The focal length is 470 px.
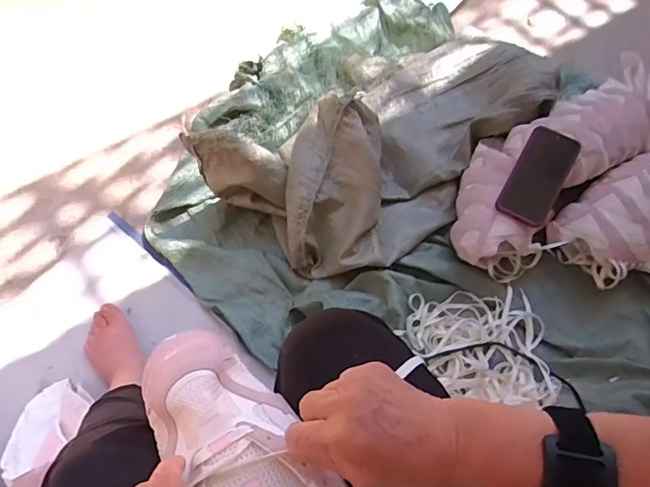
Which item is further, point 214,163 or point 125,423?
point 214,163

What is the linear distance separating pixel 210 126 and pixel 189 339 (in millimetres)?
701

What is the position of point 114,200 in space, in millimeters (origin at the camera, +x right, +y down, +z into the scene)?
(-416, -84, 904)

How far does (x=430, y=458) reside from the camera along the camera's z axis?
28.1 centimetres

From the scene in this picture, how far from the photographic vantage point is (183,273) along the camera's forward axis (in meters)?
0.833

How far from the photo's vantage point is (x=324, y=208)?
800 mm

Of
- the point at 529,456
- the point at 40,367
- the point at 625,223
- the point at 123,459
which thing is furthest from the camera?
the point at 625,223

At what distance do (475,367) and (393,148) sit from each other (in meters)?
0.427

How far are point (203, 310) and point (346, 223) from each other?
28.9 centimetres

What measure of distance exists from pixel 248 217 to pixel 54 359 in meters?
0.418

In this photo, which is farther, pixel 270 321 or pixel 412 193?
pixel 412 193

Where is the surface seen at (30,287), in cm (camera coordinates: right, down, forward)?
(-52.7, 7.9, 80.9)

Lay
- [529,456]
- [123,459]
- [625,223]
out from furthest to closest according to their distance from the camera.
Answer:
[625,223]
[123,459]
[529,456]

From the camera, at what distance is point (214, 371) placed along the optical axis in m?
0.368

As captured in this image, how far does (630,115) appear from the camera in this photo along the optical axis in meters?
0.921

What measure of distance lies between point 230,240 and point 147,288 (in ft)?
0.577

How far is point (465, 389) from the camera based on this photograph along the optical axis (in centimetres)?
75.0

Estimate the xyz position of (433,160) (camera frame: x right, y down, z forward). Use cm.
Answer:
(20.3, -15.8, 91.0)

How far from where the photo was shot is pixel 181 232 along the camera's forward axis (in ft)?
2.924

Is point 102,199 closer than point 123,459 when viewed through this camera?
No

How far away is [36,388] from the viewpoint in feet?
2.402

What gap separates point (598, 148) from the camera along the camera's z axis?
2.815 feet

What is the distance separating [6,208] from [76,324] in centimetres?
29.1
